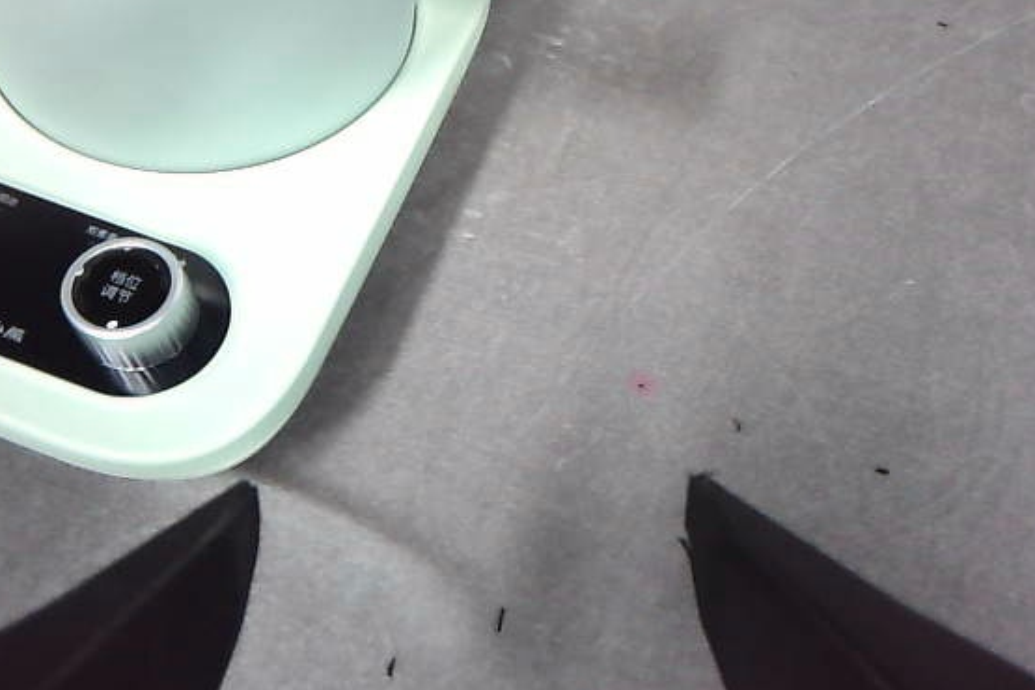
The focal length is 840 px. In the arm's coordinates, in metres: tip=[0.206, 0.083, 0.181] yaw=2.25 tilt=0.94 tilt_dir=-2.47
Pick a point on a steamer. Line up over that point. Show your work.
Steamer: at (215, 66)
Spot straight below the gripper: (462, 683)
Offset right in the image ≈ -0.073 m
Offset up in the image ≈ 0.144 m
Image right, in the arm's axes = (cos(yaw), sin(yaw)) = (cos(2.25), sin(2.25)) = (-0.628, 0.778)
Image up, in the arm's axes = (-sin(yaw), cos(yaw)) = (-0.778, -0.628)
Move = offset right * image right + offset up * image up = -0.073 * (-0.628, 0.778) + 0.144 * (-0.778, -0.628) = (-0.066, -0.147) m
Target = tip + move = (0.206, 0.083) + (-0.066, -0.147) = (0.140, -0.064) m
Length of the move = sqrt((-0.066)^2 + (-0.147)^2) = 0.161 m
Lined up before moving (within 0.02 m)? 0.161 >= 0.02, so no
